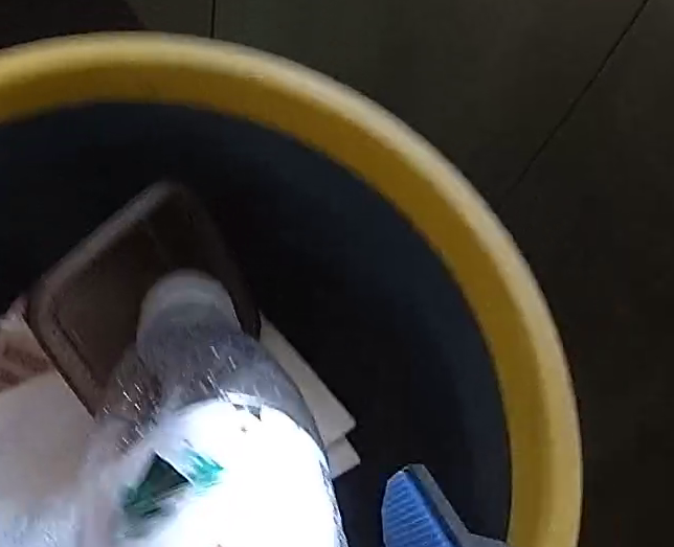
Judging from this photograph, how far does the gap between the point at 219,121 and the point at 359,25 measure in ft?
1.123

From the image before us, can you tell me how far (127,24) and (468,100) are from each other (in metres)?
0.733

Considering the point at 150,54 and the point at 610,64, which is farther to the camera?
the point at 610,64

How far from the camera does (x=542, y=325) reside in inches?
7.77

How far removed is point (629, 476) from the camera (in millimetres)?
460

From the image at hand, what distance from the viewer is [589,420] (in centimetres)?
48.2

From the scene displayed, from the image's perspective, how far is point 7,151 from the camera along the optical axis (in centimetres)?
18.7

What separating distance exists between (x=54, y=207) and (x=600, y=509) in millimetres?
503

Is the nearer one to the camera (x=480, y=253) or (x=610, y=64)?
(x=480, y=253)

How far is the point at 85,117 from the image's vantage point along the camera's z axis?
190 mm

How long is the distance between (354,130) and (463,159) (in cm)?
29.2

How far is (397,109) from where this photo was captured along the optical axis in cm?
52.4

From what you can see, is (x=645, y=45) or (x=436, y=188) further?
(x=645, y=45)

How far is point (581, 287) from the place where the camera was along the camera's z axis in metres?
0.436

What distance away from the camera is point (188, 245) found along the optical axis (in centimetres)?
21.3

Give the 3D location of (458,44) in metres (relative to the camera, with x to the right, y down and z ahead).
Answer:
(0.091, -0.158, 0.427)

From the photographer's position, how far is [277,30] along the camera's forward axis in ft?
2.008

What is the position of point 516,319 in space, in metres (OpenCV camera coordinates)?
(0.057, 0.013, 0.198)

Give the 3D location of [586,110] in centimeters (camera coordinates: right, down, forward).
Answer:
(15.6, -9.8, 36.3)

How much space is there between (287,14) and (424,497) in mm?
561
